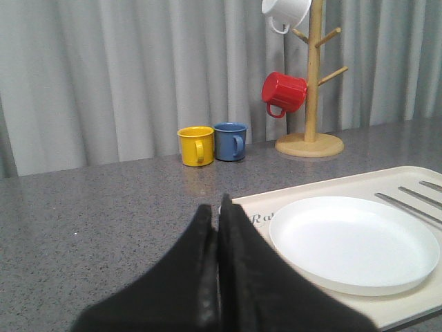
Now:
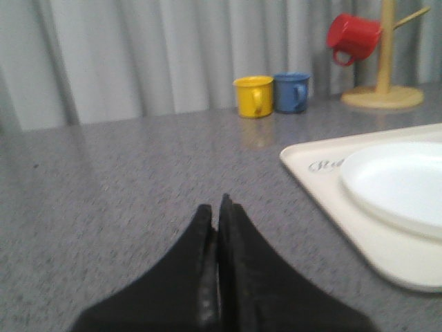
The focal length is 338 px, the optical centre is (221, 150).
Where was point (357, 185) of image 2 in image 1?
[285, 240]
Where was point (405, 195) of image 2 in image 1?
[324, 249]
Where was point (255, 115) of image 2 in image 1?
[197, 164]
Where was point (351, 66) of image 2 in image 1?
[283, 117]
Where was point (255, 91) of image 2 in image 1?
[197, 142]
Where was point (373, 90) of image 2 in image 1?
[302, 139]
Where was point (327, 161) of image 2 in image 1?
[259, 215]
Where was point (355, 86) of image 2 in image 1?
[287, 133]
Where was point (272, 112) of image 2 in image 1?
[213, 160]
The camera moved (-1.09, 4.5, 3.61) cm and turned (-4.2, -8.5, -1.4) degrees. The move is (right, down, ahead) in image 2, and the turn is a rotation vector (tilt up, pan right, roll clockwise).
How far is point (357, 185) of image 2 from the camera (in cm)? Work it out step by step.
In image 1: (285, 240)
Lens distortion: small
Corrected for the turn = (285, 240) rotated by (4.2, 8.5, 1.4) degrees = (335, 219)
Shift in y = 219 − 185 = 34 px
Pixels from centre = 219 − 150 = 69 px
Depth = (focal length × move down − pixels from centre × move ahead) / shift = (338 × 4.5 − 69 × 3.61) / 34 = (1521 − 249.09) / 34 = 1271.91 / 34 = 37.4 cm
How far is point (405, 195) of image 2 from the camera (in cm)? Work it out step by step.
In image 1: (324, 249)
Lens distortion: small
Corrected for the turn = (324, 249) rotated by (4.2, 8.5, 1.4) degrees = (377, 231)
Shift in y = 231 − 195 = 36 px
Pixels from centre = 231 − 150 = 81 px
Depth = (focal length × move down − pixels from centre × move ahead) / shift = (338 × 4.5 − 81 × 3.61) / 36 = (1521 − 292.41) / 36 = 1228.59 / 36 = 34.1 cm
